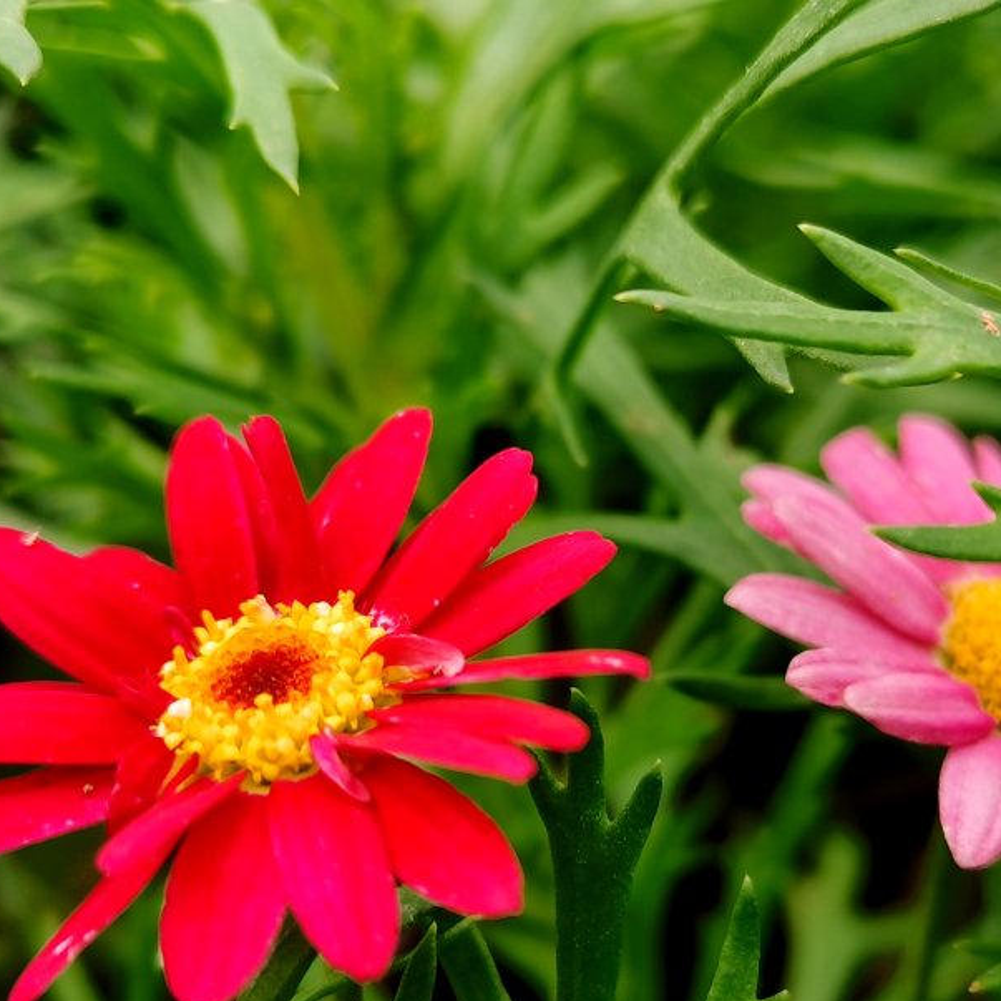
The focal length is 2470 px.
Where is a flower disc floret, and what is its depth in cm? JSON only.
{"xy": [273, 688], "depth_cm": 15.9}
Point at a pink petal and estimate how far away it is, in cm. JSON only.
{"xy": [545, 668], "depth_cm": 14.6}
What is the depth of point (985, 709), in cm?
17.6
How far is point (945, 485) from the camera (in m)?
0.193
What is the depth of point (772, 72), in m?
0.166
